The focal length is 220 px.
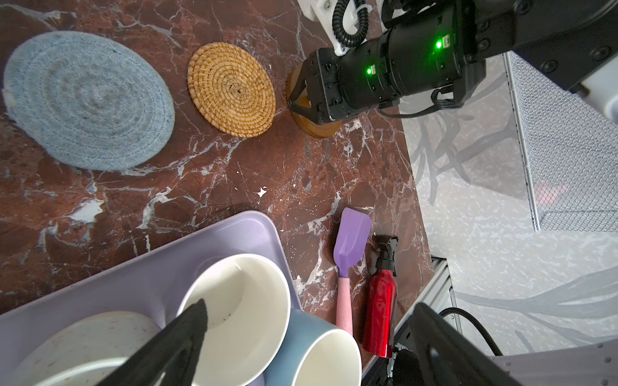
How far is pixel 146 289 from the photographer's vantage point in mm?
194

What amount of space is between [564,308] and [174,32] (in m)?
0.801

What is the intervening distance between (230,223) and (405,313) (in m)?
0.411

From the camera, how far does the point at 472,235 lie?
1.760 ft

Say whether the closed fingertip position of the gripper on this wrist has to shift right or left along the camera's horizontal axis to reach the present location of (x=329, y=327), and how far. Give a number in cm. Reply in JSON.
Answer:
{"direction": "right", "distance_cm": 2.0}

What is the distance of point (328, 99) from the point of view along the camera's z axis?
0.221 metres

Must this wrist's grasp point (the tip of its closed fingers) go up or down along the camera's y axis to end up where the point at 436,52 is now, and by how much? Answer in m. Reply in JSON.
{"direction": "up", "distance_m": 0.146}

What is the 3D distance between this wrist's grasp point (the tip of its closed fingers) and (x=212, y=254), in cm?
17.0

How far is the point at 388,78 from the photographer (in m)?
0.192

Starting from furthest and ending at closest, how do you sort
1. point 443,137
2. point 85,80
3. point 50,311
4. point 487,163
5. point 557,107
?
point 443,137 → point 487,163 → point 557,107 → point 85,80 → point 50,311

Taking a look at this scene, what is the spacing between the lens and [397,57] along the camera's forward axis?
0.179 meters

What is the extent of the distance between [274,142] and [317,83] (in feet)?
0.325

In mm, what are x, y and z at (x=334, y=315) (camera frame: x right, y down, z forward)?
(40, 176, 331)

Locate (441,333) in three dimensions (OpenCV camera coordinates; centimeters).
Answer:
(4.5, 4.5, 7.3)

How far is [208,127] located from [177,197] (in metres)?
0.079

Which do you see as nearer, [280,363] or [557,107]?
[280,363]

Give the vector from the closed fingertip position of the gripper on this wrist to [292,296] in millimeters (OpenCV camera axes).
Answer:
(-19, 75, 185)

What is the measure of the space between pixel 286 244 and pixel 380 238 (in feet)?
0.703

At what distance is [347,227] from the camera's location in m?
0.334

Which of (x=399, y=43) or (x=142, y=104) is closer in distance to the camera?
(x=399, y=43)

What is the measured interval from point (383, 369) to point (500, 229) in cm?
39.0

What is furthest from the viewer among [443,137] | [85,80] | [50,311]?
[443,137]

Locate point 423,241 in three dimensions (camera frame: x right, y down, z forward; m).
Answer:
(0.282, 0.112, 0.529)

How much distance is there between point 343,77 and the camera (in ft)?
0.728

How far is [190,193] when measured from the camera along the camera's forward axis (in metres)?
0.226

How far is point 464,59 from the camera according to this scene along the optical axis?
6.10 inches
